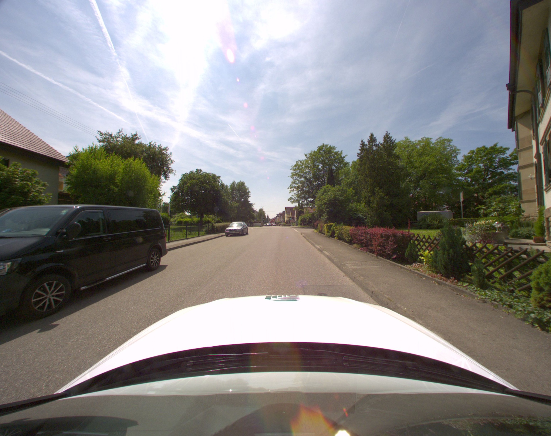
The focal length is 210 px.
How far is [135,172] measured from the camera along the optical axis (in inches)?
597

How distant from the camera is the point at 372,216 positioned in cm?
2107

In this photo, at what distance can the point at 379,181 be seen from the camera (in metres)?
22.5

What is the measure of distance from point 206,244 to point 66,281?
9671 mm

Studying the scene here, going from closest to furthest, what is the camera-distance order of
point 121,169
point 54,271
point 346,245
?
1. point 54,271
2. point 346,245
3. point 121,169

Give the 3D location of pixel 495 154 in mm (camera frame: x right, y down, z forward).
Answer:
(32648, -9273, 31147)

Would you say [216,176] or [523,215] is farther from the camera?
[216,176]

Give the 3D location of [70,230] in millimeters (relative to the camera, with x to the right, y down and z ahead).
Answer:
(-3841, 250, 3785)

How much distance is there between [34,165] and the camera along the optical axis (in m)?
13.6

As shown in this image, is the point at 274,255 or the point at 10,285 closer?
the point at 10,285

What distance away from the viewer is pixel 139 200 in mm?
15698

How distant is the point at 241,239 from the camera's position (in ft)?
52.7

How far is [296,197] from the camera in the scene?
43.0 meters

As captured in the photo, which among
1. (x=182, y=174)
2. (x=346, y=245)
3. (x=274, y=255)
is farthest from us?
(x=182, y=174)

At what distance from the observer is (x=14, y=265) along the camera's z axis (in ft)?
9.78

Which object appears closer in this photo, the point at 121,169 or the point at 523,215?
the point at 523,215

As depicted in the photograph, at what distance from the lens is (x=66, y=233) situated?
374 cm

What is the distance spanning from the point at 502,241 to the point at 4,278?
1463 centimetres

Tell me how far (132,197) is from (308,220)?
39.5 meters

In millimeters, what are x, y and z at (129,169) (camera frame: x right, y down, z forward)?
(-11092, -3479, 15271)

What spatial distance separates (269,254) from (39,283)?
6.56 m

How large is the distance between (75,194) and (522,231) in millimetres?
28258

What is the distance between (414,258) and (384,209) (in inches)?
649
